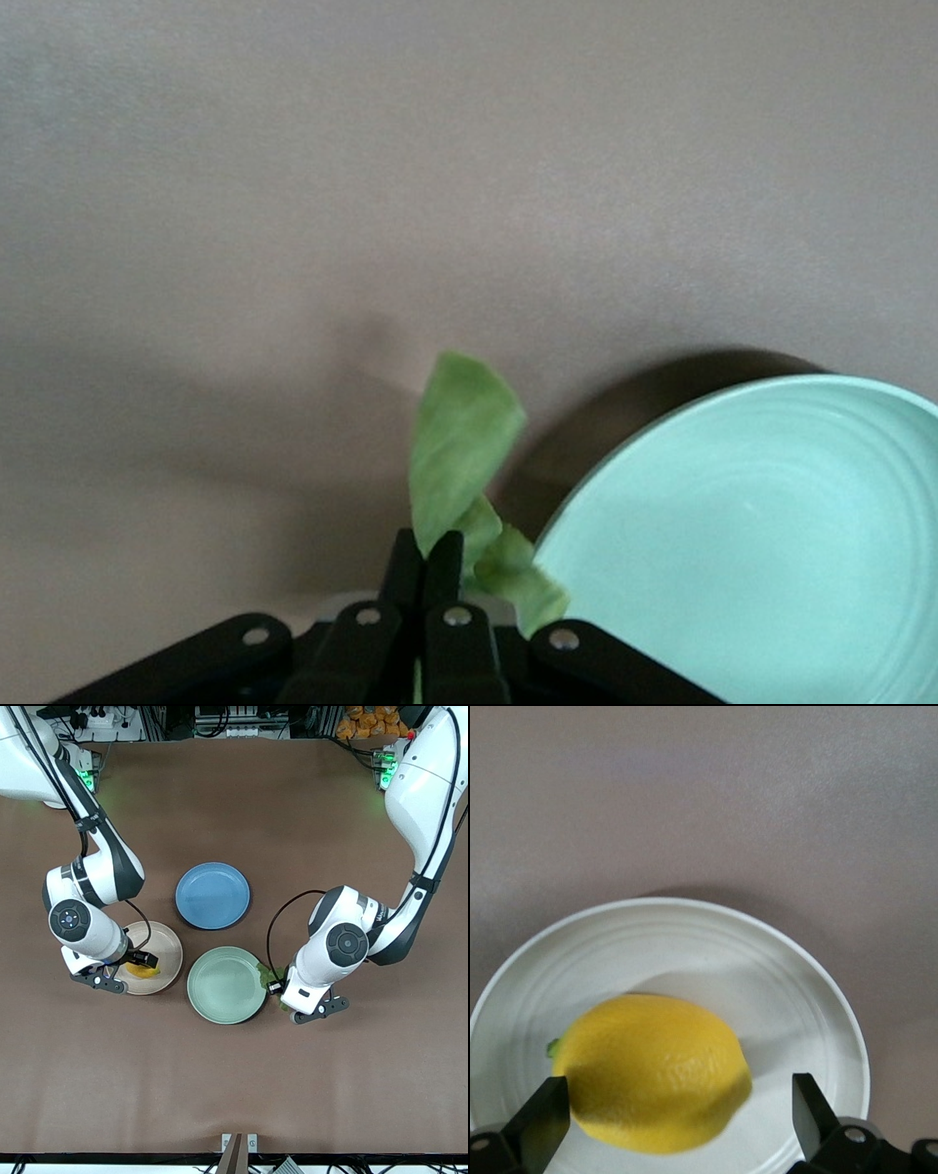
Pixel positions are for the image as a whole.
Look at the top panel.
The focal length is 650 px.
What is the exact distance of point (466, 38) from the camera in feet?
0.609

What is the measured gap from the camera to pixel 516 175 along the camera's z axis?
198 mm

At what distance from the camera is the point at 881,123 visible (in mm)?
214

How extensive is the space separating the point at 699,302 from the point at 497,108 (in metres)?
0.093

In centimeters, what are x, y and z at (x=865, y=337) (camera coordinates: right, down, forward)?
(14.5, -0.5, 23.3)

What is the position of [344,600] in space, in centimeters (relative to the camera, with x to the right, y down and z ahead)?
(-4.2, 8.4, 21.8)

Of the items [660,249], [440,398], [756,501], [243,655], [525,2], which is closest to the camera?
[243,655]

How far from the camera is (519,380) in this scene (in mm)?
214

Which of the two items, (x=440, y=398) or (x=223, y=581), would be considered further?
(x=223, y=581)

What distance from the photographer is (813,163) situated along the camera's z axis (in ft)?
0.701

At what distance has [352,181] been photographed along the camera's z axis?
18.9cm

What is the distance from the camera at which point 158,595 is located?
0.209 m

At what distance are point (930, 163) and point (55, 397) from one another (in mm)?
295

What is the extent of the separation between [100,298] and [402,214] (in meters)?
0.091

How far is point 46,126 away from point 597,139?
0.515 feet

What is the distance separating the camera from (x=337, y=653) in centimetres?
10.6

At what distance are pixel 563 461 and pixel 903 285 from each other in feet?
0.458

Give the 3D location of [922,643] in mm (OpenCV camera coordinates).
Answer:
(184, 118, 261)

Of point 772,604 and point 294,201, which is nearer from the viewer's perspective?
point 294,201

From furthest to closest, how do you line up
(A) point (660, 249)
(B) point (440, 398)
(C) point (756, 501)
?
1. (C) point (756, 501)
2. (A) point (660, 249)
3. (B) point (440, 398)

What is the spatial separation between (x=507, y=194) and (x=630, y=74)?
2.08 inches

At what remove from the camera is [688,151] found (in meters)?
0.205
